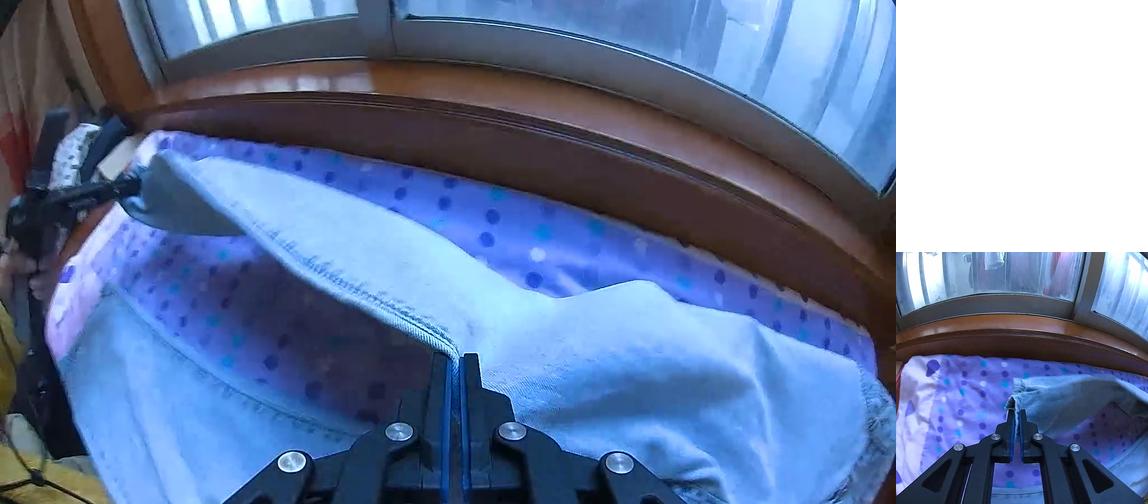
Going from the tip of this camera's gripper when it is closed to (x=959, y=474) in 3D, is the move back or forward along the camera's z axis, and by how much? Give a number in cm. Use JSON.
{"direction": "back", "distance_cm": 8.6}

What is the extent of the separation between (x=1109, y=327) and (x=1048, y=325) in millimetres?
214

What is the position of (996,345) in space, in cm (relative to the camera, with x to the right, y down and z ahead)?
(-5.0, -6.6, 22.9)

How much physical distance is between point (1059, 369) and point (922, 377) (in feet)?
0.962

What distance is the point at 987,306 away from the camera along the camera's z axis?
26.6 cm

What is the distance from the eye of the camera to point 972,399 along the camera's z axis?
0.650 feet

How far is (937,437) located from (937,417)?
3.9cm

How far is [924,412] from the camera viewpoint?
0.166 meters

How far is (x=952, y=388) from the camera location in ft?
0.664

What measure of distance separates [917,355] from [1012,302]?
289mm

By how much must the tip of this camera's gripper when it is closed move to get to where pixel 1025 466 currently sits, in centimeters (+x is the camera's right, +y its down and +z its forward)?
(1.2, 9.4, 1.6)

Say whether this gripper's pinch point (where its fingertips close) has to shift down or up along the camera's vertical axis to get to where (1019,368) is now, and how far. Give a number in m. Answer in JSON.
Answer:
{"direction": "up", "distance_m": 0.058}

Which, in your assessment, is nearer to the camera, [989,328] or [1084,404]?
[1084,404]

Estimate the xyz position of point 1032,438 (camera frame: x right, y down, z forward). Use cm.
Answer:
(0.8, 4.1, 7.4)

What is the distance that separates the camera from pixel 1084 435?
0.573ft

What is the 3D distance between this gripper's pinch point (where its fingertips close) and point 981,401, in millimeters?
95

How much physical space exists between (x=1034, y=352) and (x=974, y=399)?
14.9cm

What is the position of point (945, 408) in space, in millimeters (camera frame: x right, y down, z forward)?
(-140, 55, 182)

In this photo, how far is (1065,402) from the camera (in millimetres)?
136

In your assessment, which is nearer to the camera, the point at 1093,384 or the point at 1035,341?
the point at 1093,384

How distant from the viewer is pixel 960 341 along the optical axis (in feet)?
0.710

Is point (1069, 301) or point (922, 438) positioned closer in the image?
point (922, 438)

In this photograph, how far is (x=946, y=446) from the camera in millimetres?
146

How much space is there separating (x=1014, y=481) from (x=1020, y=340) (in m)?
0.245

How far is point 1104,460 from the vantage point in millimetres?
145
